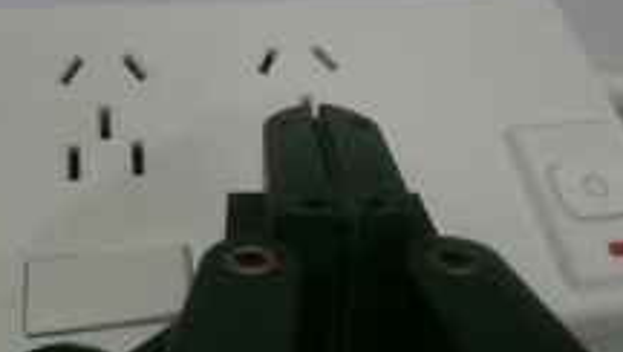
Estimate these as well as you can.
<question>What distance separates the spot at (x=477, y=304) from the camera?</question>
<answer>6.9 cm or so.</answer>
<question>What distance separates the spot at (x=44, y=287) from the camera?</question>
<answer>10.8 cm or so.</answer>
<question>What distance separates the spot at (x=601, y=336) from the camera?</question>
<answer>13.5 cm or so.</answer>
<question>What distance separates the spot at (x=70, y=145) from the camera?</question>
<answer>12.3 cm or so.</answer>
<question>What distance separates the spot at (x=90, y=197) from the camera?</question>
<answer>11.8 cm or so.</answer>
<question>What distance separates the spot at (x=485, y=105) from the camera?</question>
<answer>14.9 cm or so.</answer>
